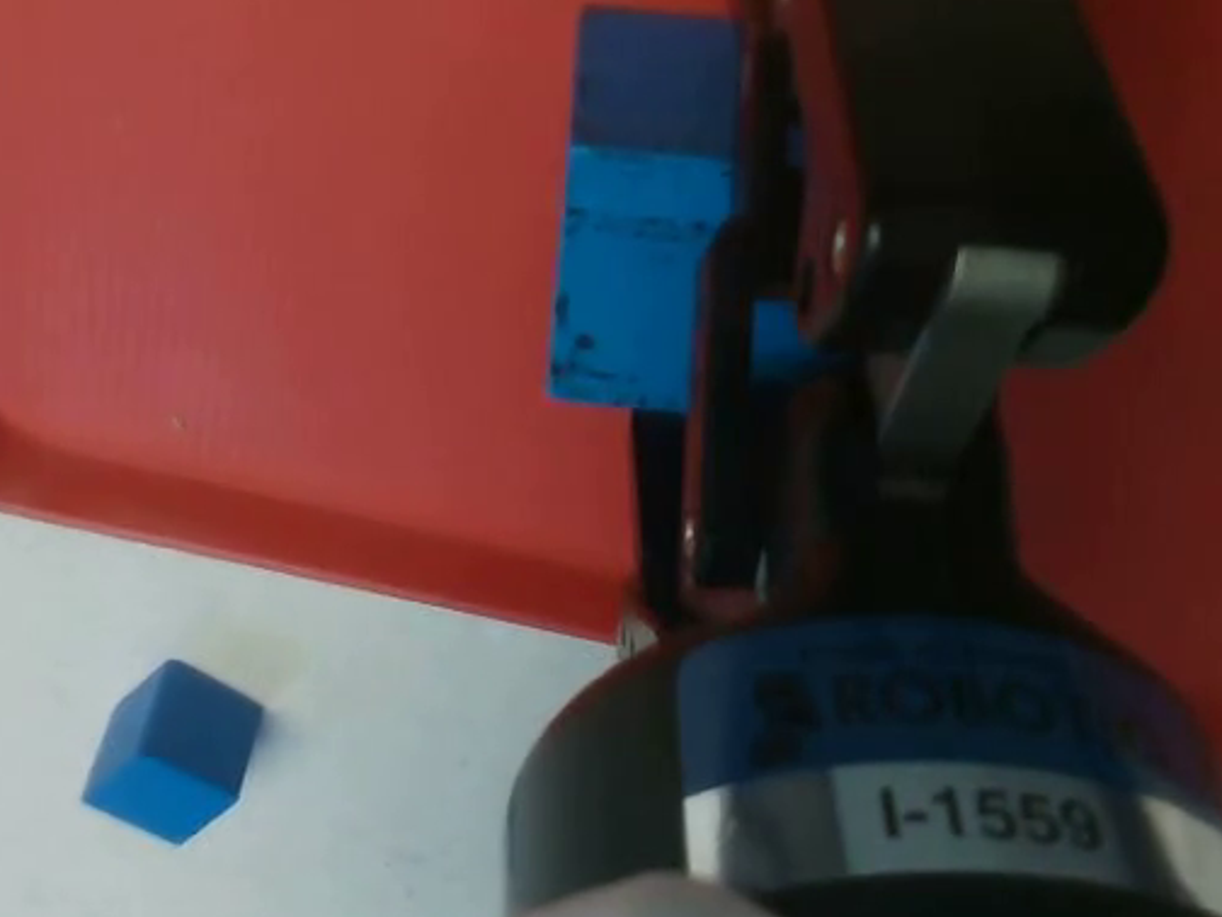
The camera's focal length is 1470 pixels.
Q: Let's figure out how wide the small blue block at (175, 750) is. (Unit: inches)
A: ~1.5 in.
Q: which one is more distant the large blue block at (648, 234) or the small blue block at (175, 750)
A: The small blue block.
Q: For this image, determine the depth of the tray. (Unit: inches)
A: ~10.9 in.
